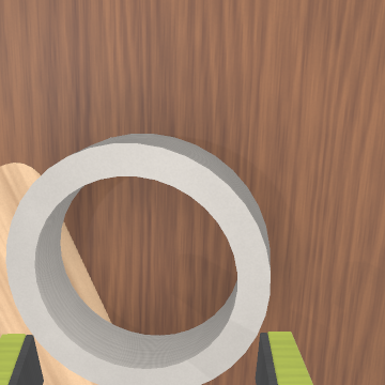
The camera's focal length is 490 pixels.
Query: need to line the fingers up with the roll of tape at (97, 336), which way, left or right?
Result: left
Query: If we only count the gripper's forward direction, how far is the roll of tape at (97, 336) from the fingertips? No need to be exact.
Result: around 5 cm
